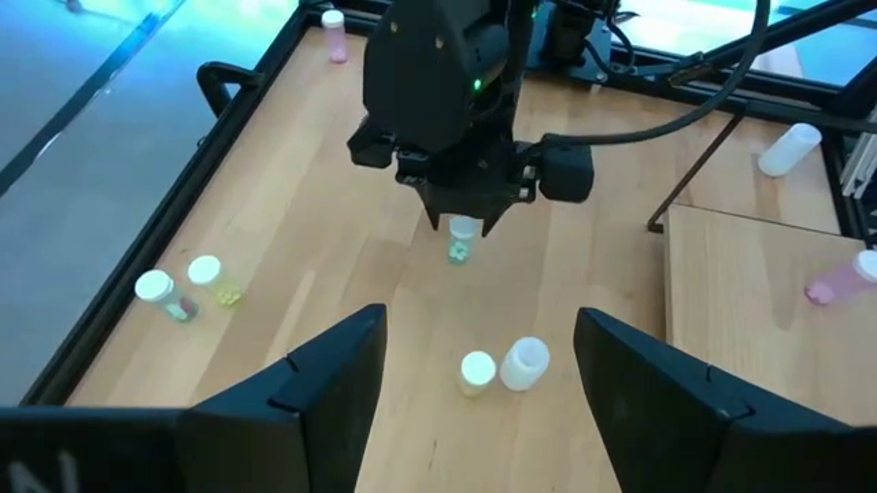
is the claw on the left of the white bottle at (528, 358)? Answer in JSON.

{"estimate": true}

If the gripper's fingertips can go 200 mm, is the pink bottle at (851, 280) too far away to reach in a straight line? Answer in JSON.

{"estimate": true}

vertically in the picture, does the white bottle at (528, 358) go down or up to reach the pink bottle at (851, 280)? Answer in JSON.

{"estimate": "up"}

